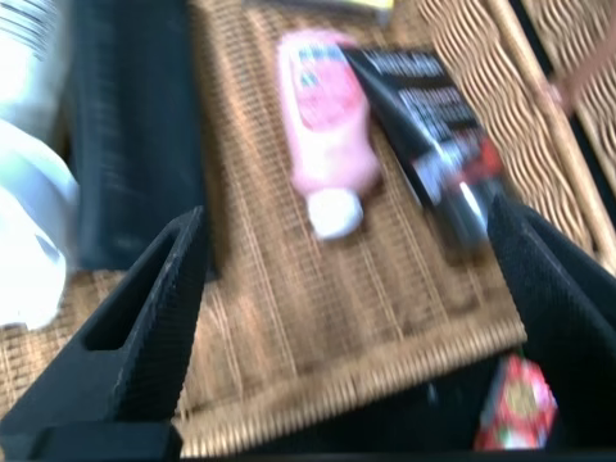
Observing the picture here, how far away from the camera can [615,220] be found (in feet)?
0.851

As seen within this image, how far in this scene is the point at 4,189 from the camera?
6.46 inches

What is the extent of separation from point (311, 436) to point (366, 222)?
12.3 cm

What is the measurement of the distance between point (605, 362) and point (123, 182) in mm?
183

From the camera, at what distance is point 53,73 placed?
203 mm

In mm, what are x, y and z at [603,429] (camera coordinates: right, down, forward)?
(55, 37, 75)

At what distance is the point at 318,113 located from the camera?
222mm

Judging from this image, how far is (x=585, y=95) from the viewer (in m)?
0.261

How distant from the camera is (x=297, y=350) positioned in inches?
8.99

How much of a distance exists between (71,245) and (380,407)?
177mm

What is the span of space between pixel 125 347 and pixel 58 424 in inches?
0.63

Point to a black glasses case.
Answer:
(134, 141)

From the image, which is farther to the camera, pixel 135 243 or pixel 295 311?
pixel 295 311

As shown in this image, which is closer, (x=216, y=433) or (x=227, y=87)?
(x=216, y=433)

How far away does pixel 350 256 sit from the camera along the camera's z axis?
9.45 inches

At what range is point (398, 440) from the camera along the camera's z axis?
0.226m

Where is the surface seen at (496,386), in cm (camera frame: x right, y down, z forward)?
(10.5, 8.7, 22.8)

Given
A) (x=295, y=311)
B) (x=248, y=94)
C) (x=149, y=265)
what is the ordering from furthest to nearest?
(x=248, y=94) > (x=295, y=311) > (x=149, y=265)
